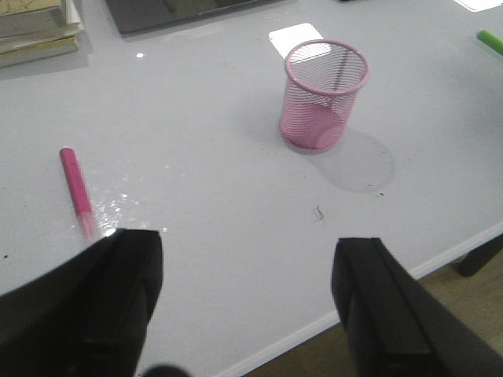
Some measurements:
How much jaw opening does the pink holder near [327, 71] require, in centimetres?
7.2 centimetres

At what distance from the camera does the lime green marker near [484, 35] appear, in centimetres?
59.5 centimetres

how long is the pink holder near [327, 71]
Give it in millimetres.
125 millimetres

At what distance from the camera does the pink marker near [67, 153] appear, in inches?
17.0 inches

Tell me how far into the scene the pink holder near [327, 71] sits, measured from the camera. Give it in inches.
17.6 inches

